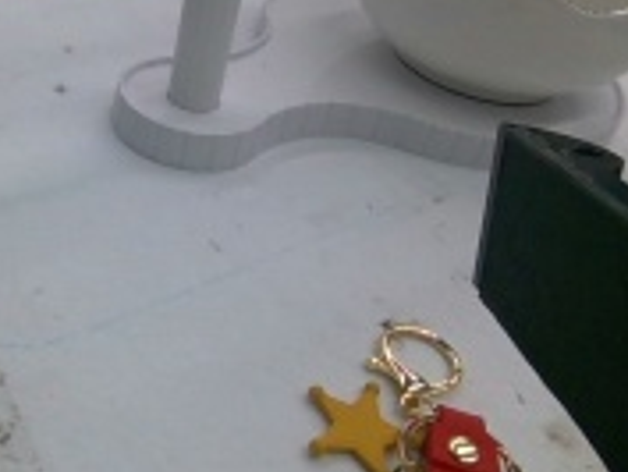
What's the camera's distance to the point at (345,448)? 199 mm
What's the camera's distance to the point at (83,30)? 331 mm
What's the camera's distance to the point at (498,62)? 310 mm
